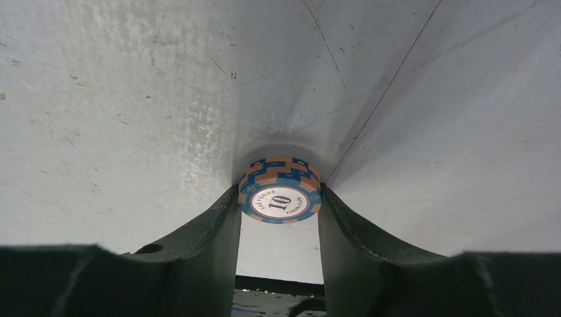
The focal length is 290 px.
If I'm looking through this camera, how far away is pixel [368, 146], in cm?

approximately 12.5 cm

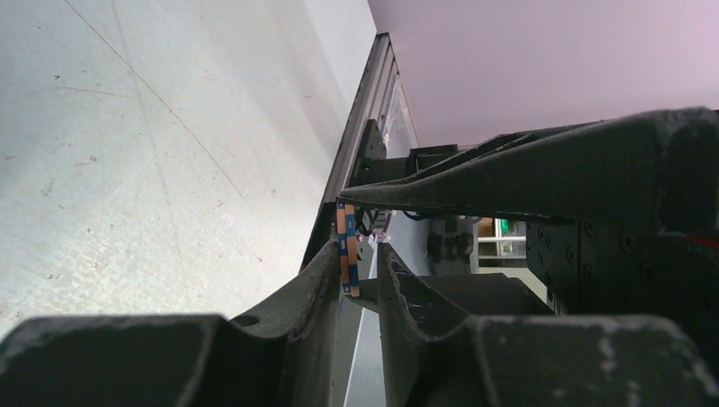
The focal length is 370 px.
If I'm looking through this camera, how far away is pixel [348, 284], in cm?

approximately 14.1 cm

